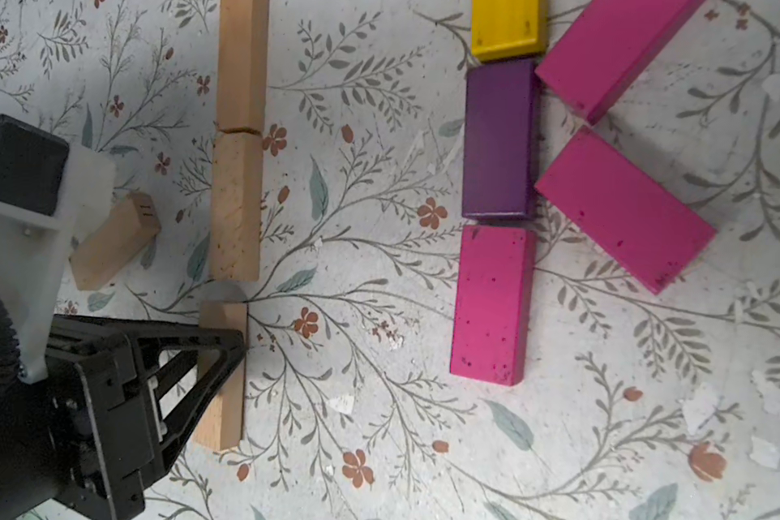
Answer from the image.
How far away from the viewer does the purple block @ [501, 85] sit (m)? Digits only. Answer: 0.225
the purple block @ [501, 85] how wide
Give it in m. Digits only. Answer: 0.029
